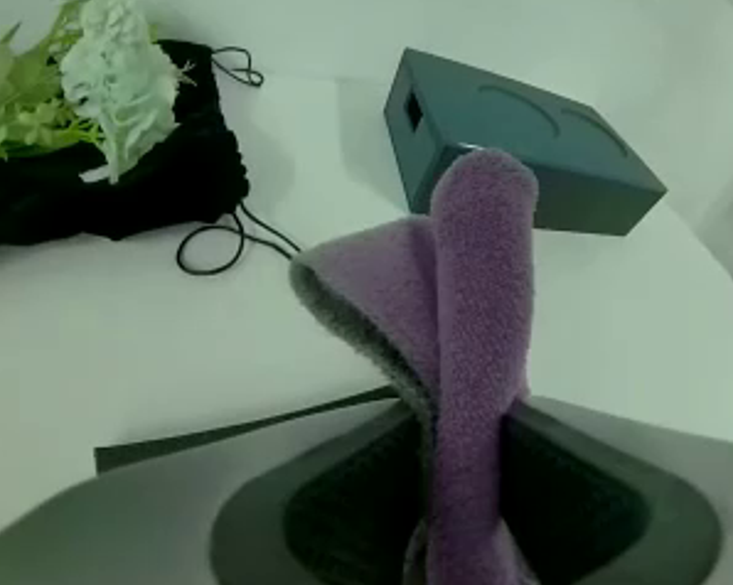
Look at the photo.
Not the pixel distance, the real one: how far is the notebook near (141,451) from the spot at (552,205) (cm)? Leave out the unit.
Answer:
30.0
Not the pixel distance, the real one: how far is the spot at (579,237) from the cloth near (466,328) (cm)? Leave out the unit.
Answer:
27.3
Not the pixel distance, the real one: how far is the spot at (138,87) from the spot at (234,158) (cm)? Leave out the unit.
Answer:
6.6
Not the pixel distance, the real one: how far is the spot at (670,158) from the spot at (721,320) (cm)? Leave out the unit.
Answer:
63.6
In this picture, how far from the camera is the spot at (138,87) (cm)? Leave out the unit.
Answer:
17.1
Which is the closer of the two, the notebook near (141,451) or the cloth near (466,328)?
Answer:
cloth
